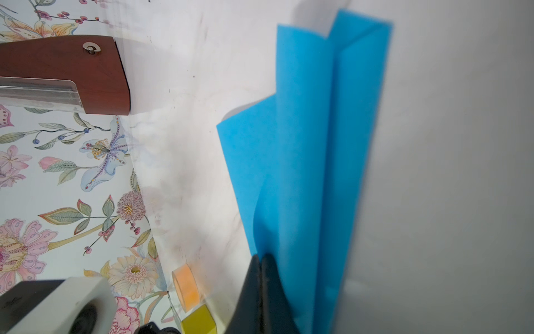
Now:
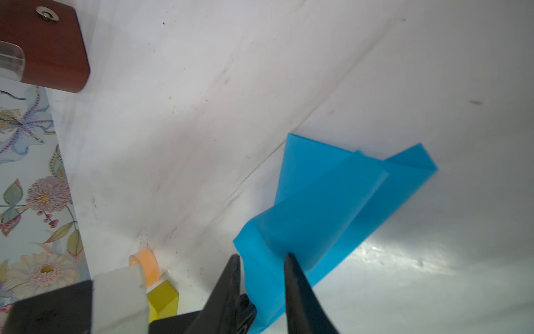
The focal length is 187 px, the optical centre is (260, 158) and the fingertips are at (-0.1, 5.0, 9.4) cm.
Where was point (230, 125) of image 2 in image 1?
[220, 101]
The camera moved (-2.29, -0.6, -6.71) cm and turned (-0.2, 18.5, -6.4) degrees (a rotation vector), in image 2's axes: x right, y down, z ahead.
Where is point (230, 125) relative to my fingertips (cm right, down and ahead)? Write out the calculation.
Match in image 1: (220, 101)
Lens distortion: small
Without the rotation = (220, 101) rotated by (0.2, -18.5, 6.4) degrees = (158, 85)
Disparity in x = 158 - 230 = -72 px
Pixels from centre = 158 - 260 = -102 px
Depth = (focal length * move right - pixels from centre * move ahead) / disparity = (187 * (-2.29) - (-102) * (-6.71)) / (-72) = (-428.23 - 684.42) / (-72) = -1112.65 / (-72) = 15.5 cm
Right of the camera: about -2.5 cm
Down from the camera: about -2.5 cm
From the fingertips = (right, down, depth) - fingertips = (-2.5, -2.5, 15.5) - (-0.1, 5.0, 9.4) = (-2.4, -7.5, 6.1) cm
Between the fingers? no
